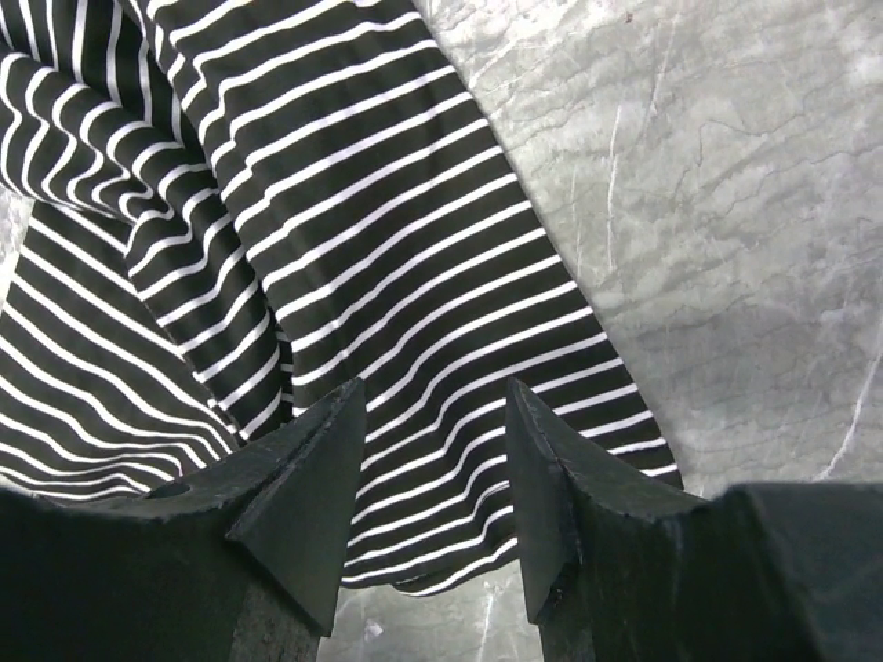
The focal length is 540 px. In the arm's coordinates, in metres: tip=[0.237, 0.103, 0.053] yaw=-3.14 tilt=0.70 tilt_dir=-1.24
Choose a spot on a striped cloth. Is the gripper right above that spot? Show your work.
Striped cloth: pixel (283, 213)
Going straight down, the gripper lands at: (469, 357)
Gap right in the image ≈ -0.056 m
Gap up in the image ≈ 0.049 m
Image right, in the arm's axes = (cos(yaw), sin(yaw)) = (cos(-3.14), sin(-3.14)) = (-1.000, -0.002)
Image up, in the arm's axes = (-sin(yaw), cos(yaw)) = (0.002, -1.000)
Move = gap right · image right + gap up · image up = -0.056 · (-1.000, -0.002) + 0.049 · (0.002, -1.000) = (0.056, -0.049) m
Goal = tip + move = (0.237, 0.103) + (0.056, -0.049) = (0.293, 0.054) m
Length of the move = √(0.056² + (-0.049)²) = 0.074 m
Lined up (within 0.02 m)? 0.074 ≥ 0.02, so no
